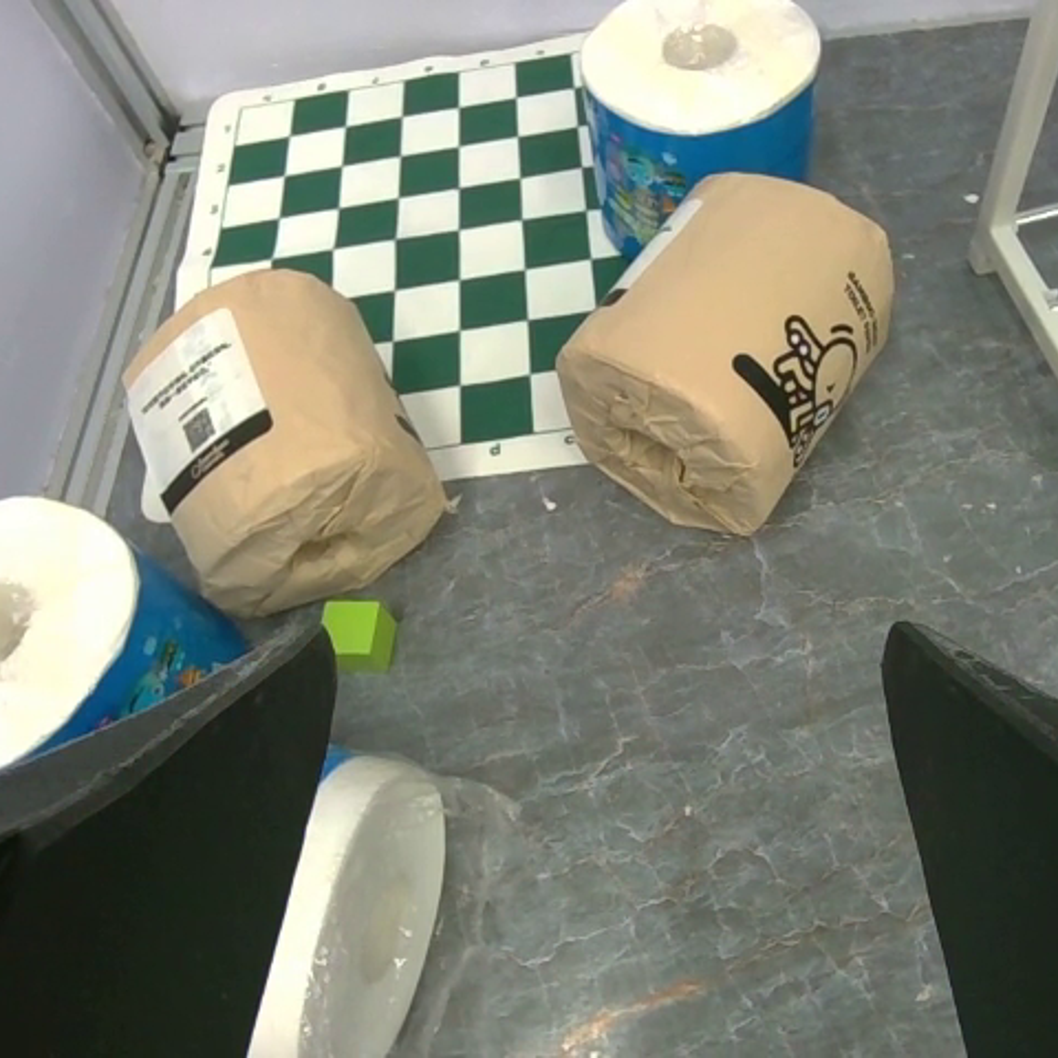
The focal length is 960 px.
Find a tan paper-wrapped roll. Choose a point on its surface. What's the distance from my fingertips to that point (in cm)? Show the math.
Where the fingertips would meet: at (608, 651), depth ≈ 14.9 cm
Tan paper-wrapped roll: at (713, 364), depth ≈ 36.1 cm
Forward = object depth − fingertip depth = 36.1 − 14.9 = 21.2 cm
Right of the fingertips ≈ 3.6 cm
Down from the fingertips ≈ -8.2 cm
Straight-line distance = √(forward² + right² + down²) = √(21.2² + 3.6² + (-8.2)²) = 23.0 cm
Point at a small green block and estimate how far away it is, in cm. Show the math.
Location: (362, 627)
Edges: (359, 600), (359, 671)
Size in pixels = 671 − 600 = 71 px
Real size ≈ 3.0 cm
Depth = focal length × real size / size in pixels = 960 × 3.0 / 71 = 40.6 cm
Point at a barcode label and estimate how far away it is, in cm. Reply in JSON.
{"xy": [199, 428], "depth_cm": 38.2}
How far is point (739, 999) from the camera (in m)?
0.346
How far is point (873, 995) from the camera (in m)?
0.342
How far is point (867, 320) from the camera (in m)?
0.395
